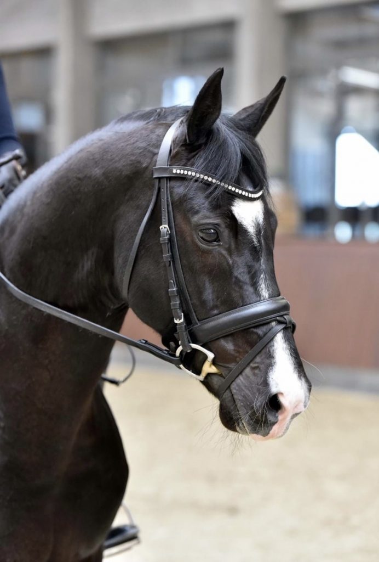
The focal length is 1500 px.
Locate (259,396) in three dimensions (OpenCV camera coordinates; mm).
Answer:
(145, 238, 3094)

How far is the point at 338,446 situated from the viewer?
1031 centimetres

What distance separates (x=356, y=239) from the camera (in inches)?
776

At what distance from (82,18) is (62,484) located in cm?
1993

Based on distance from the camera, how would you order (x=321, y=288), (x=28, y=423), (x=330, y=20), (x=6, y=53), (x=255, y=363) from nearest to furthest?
(x=255, y=363), (x=28, y=423), (x=321, y=288), (x=330, y=20), (x=6, y=53)

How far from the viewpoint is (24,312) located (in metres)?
3.70

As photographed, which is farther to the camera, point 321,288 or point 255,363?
point 321,288

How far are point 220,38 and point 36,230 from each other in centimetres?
1797

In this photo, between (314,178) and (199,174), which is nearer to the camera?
(199,174)

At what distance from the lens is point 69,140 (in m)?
23.5

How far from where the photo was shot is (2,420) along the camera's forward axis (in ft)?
12.2

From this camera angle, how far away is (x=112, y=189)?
350 cm

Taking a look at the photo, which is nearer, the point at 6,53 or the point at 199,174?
the point at 199,174

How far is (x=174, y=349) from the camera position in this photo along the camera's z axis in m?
3.37

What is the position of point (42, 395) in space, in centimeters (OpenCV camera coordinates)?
(-36, 28, 369)

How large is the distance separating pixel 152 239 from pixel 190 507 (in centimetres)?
480

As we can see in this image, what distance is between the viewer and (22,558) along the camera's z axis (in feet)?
11.8

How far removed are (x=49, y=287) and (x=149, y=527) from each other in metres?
3.95

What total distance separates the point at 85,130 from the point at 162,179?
2074 cm

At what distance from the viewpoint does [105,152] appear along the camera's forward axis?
3.58m

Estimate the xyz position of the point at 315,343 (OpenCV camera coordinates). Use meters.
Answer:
(1.14, 0.57, 13.52)

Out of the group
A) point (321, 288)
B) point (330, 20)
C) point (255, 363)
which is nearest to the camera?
point (255, 363)

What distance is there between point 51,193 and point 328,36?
55.1 ft
